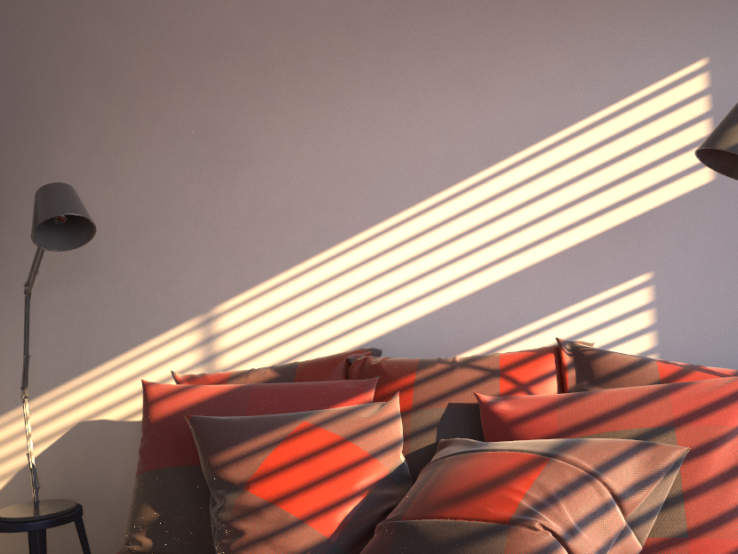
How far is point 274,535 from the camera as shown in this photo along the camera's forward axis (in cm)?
185

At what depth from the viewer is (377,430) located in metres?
2.14

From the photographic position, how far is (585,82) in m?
2.56

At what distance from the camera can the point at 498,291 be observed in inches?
103

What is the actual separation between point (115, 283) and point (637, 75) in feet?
6.69

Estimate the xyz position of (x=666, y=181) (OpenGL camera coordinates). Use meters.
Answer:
(0.92, 0.29, -2.48)

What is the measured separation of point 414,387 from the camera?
2.35 meters

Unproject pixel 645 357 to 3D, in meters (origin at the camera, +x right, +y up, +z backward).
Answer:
(0.80, -0.23, -2.28)

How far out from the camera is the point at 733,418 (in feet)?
6.03

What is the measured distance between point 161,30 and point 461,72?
1202 mm

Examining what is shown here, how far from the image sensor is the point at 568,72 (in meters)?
2.58

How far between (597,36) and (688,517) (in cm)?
154

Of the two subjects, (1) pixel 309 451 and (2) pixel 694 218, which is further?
(2) pixel 694 218

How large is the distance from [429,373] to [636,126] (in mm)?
1017

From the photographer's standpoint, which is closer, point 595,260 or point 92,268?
point 595,260

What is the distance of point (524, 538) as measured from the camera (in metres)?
1.51

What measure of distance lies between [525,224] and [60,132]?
1903 millimetres

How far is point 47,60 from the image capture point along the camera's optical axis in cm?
322

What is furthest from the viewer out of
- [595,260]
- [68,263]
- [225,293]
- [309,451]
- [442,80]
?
[68,263]

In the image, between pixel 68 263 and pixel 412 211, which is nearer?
pixel 412 211

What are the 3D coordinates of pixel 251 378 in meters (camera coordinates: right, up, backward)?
(-0.39, -0.34, -2.60)

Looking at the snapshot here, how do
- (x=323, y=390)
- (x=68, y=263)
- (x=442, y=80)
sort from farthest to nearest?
(x=68, y=263) > (x=442, y=80) > (x=323, y=390)

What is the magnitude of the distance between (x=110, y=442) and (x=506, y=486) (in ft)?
6.41
